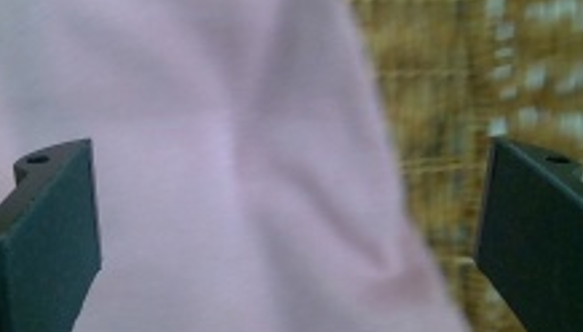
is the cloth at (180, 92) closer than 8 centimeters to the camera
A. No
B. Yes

A

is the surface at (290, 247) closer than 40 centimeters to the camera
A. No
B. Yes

B

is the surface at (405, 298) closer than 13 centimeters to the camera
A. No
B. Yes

A

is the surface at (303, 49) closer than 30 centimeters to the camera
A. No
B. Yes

B

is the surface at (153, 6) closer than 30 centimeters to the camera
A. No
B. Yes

B

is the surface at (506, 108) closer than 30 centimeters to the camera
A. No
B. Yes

B

